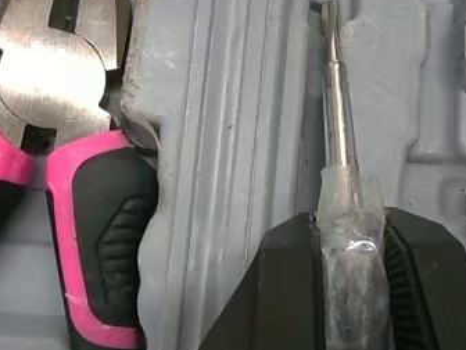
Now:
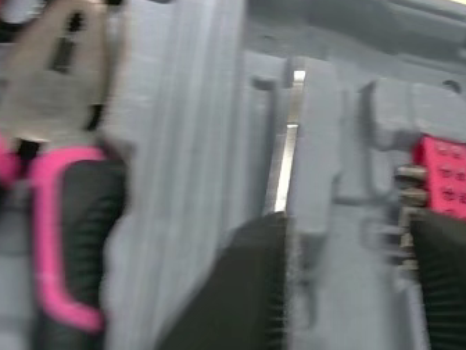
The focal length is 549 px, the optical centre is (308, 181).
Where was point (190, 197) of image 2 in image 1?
[229, 186]
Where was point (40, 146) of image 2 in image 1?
[53, 133]
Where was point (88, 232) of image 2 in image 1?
[115, 241]
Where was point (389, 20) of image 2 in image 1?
out of view
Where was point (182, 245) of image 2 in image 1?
[221, 248]
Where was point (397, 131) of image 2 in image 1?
out of view
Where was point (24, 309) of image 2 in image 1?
[62, 316]
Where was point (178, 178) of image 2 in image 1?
[213, 162]
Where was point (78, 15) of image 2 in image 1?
out of view
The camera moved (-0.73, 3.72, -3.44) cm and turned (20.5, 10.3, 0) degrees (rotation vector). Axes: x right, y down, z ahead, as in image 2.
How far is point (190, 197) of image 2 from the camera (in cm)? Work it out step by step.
In image 1: (229, 186)
Lens distortion: small
With the camera's turn undone = (229, 186) rotated by (-20.5, -10.3, 0) degrees = (113, 398)
Disparity in y = 398 - 197 = 201 px
Pixels from centre = 398 - 181 = 217 px
Depth = (focal length · move down - pixels from centre · move ahead) / disparity = (549 · 3.72 - 217 · (-3.44)) / 201 = (2042.28 - (-746.48)) / 201 = 2788.76 / 201 = 13.9 cm
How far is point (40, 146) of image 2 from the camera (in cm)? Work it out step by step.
In image 1: (53, 133)
Lens distortion: small
With the camera's turn undone = (53, 133) rotated by (-20.5, -10.3, 0) degrees = (-93, 340)
Disparity in y = 340 - 146 = 194 px
Pixels from centre = 340 - 181 = 159 px
Depth = (focal length · move down - pixels from centre · move ahead) / disparity = (549 · 3.72 - 159 · (-3.44)) / 194 = (2042.28 - (-546.96)) / 194 = 2589.24 / 194 = 13.3 cm
